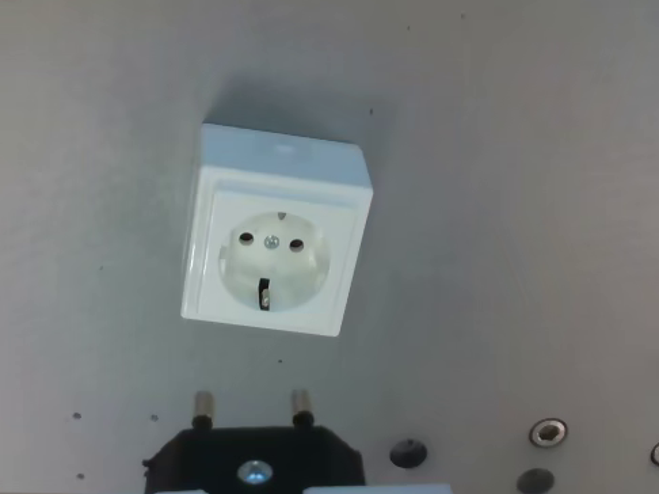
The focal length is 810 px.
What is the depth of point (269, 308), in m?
0.305
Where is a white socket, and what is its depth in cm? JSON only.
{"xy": [282, 200], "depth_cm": 28.3}
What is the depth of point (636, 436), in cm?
40.3
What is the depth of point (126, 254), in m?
0.340
